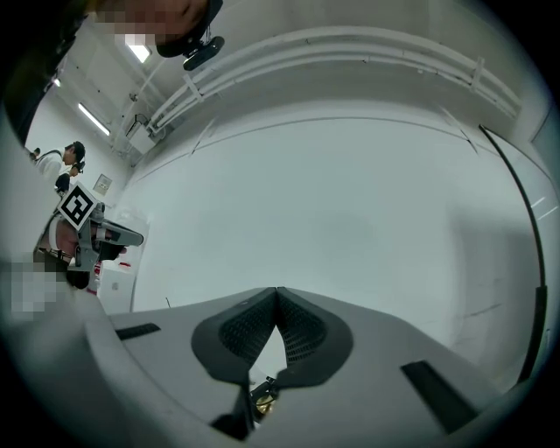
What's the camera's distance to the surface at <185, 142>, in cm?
about 159.2 centimetres
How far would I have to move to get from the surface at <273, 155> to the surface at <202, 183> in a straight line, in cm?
about 56.5 centimetres
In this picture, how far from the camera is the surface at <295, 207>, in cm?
about 55.7 centimetres
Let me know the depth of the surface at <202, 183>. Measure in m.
about 0.891 metres
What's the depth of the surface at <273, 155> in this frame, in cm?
about 76.5 centimetres
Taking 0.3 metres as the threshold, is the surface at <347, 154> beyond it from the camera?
yep
